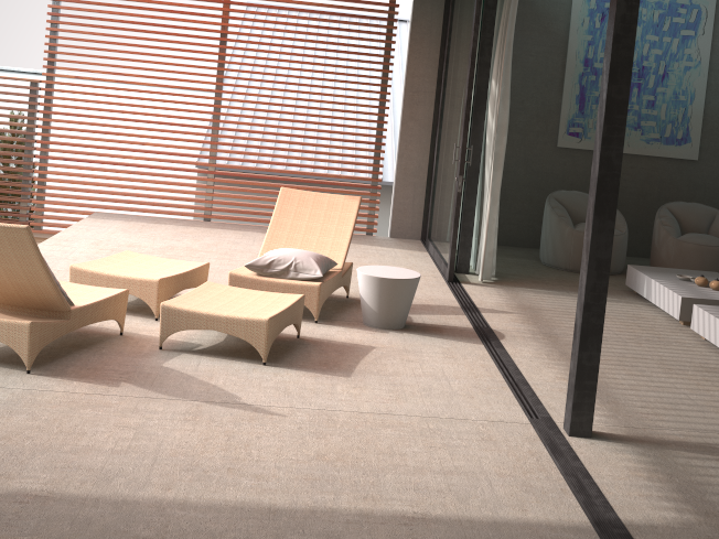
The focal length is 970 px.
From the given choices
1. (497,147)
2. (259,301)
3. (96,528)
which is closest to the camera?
(96,528)

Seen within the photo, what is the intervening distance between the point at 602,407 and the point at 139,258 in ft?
11.9

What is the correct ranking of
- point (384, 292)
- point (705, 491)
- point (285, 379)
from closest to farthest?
point (705, 491)
point (285, 379)
point (384, 292)

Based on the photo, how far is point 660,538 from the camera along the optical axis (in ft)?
13.4

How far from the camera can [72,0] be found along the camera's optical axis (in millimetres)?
10880

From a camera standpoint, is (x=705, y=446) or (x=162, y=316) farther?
(x=162, y=316)

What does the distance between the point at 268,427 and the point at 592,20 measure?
772 cm

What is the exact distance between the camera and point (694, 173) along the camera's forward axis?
37.6 ft

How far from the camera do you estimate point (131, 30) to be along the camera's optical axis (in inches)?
432

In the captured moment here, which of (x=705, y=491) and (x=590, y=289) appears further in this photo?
(x=590, y=289)

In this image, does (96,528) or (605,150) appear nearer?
(96,528)

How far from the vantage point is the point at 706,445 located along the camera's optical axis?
5238 mm

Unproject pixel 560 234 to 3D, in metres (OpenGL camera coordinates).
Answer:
(2.11, 0.37, -10.17)

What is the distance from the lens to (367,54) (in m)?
11.1

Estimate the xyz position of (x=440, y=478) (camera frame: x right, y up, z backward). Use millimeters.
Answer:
(371, -938, -4562)

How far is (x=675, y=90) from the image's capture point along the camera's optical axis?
11222 mm

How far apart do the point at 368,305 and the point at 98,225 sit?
4390 mm

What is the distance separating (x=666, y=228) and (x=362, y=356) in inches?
203

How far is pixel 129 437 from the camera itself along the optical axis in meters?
4.75

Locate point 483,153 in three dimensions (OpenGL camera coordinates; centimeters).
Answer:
(121, 112, -939)

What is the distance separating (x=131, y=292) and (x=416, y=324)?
2.07 meters

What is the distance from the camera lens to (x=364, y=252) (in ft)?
33.7

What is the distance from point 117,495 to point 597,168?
2740 millimetres
